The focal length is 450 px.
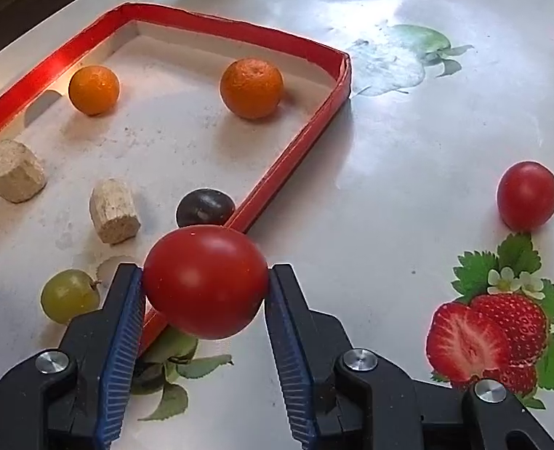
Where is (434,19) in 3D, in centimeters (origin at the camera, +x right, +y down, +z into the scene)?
(12.7, -15.1, 30.3)

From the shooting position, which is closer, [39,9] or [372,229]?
[372,229]

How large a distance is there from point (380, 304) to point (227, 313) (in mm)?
100

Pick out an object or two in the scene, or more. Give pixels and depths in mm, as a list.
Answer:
- tomato (206, 281): 108 mm
- tablecloth (445, 113): 248 mm

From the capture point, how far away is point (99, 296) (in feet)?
0.666

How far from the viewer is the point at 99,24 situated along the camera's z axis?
0.305 m

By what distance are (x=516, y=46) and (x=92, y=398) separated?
1.091 feet

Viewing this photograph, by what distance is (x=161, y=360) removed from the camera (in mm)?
186

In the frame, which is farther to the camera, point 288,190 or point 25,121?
point 25,121

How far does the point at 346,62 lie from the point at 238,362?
0.544ft

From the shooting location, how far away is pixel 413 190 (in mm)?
222

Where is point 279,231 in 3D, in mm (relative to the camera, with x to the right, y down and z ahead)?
(1, 3, 218)

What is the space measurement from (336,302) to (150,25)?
10.08 inches

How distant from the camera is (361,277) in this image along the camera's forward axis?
7.88 inches

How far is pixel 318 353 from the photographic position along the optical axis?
90 millimetres

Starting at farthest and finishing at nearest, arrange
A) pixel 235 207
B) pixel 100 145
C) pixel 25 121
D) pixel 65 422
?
1. pixel 25 121
2. pixel 100 145
3. pixel 235 207
4. pixel 65 422

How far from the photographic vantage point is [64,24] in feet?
1.110

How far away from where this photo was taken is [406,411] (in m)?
0.073
